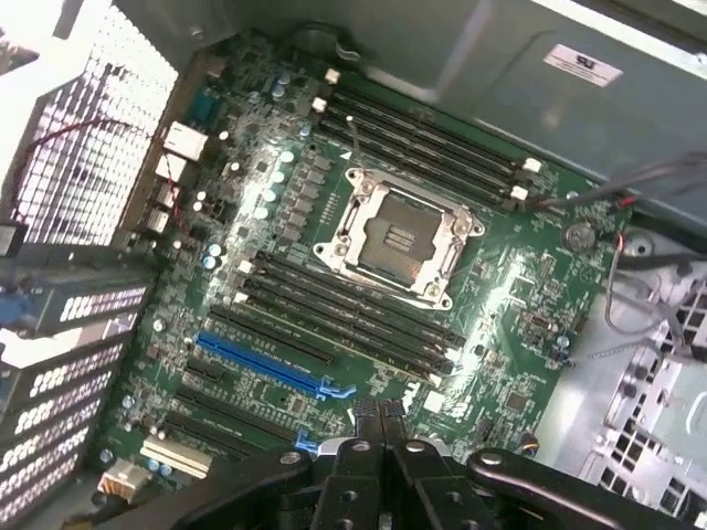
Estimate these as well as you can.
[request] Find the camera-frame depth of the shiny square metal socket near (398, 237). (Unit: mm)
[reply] 299mm
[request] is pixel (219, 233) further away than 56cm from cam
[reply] no
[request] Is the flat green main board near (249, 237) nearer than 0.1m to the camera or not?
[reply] no
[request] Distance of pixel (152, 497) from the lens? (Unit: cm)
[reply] 29.5cm
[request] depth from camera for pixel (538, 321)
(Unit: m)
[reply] 0.291m
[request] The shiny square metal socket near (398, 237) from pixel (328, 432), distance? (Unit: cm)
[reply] 14.4cm
